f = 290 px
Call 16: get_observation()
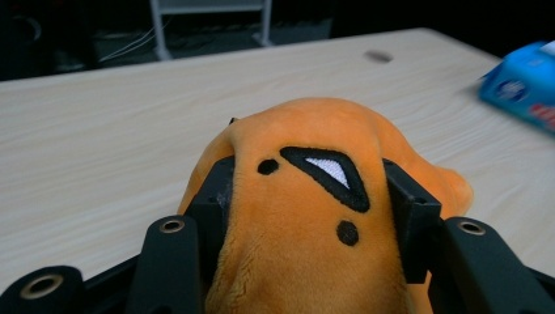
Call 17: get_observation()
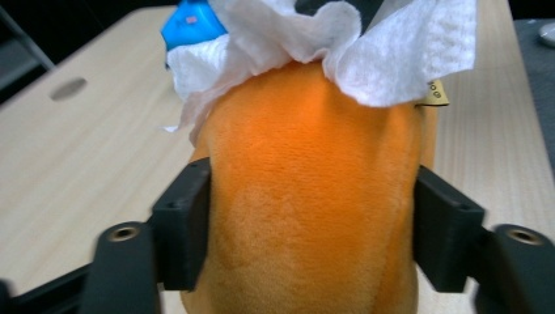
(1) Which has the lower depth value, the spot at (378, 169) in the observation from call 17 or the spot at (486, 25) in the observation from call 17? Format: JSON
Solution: {"value": "spot at (378, 169) in the observation from call 17"}
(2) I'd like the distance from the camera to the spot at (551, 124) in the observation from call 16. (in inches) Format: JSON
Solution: {"value_in": 14.3}
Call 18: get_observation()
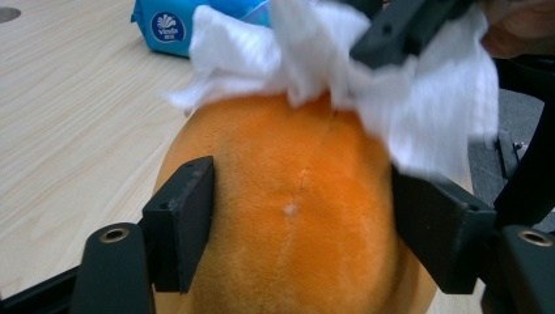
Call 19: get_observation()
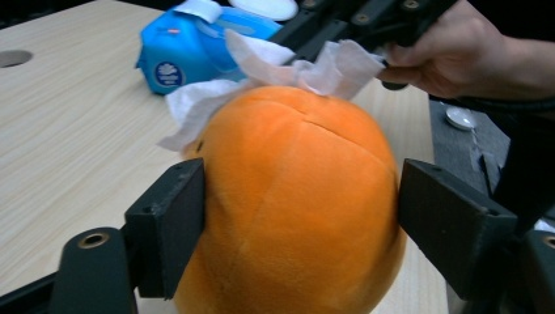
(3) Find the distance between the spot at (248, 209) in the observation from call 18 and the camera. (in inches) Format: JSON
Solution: {"value_in": 3.1}
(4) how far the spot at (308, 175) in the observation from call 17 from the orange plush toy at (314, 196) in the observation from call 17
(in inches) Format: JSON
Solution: {"value_in": 0.2}
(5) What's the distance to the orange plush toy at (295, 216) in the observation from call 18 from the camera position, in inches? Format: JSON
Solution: {"value_in": 3.0}
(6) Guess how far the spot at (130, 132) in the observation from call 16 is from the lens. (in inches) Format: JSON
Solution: {"value_in": 11.2}
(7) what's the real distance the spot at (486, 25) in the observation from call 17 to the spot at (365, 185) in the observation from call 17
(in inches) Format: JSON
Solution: {"value_in": 12.9}
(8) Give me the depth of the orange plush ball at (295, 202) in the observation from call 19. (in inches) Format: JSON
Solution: {"value_in": 3.3}
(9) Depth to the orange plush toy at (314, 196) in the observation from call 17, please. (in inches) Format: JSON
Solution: {"value_in": 2.7}
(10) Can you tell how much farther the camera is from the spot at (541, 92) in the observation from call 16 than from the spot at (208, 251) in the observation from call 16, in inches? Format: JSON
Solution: {"value_in": 11.2}
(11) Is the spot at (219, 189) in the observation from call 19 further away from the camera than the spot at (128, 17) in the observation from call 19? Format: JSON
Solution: {"value": false}
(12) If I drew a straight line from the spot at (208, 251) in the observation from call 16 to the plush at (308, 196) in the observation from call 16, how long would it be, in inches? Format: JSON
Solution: {"value_in": 1.3}
